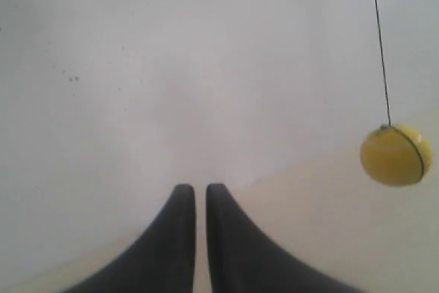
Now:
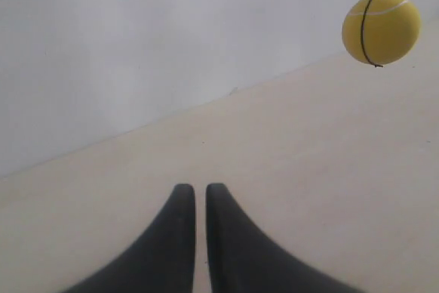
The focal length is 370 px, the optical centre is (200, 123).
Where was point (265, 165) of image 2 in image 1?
hidden
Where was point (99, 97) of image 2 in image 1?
[126, 199]
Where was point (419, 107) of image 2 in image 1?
[434, 204]
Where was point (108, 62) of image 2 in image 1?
[135, 167]
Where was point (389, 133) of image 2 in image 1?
[408, 234]
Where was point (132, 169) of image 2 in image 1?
hidden
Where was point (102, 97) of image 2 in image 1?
[128, 199]
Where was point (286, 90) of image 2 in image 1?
[303, 184]
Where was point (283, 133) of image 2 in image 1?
[304, 233]
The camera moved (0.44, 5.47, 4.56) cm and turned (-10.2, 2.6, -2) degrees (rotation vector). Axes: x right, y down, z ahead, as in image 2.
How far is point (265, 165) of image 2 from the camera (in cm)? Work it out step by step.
Same point in image 1: hidden, so can't triangulate
Depth by eye: about 49.6 cm
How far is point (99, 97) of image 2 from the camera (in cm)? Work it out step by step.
Same point in image 1: (126, 199)
Lens distortion: small
Without the rotation = (126, 199) rotated by (10.2, -2.6, 2) degrees = (109, 130)
Shift in y = 130 - 97 = 33 px
Pixels from centre = 130 - 123 = 7 px
Depth = (focal length * move down - pixels from centre * move ahead) / shift = (370 * 5.47 - 7 * 4.56) / 33 = (2023.9 - 31.92) / 33 = 1991.98 / 33 = 60.4 cm
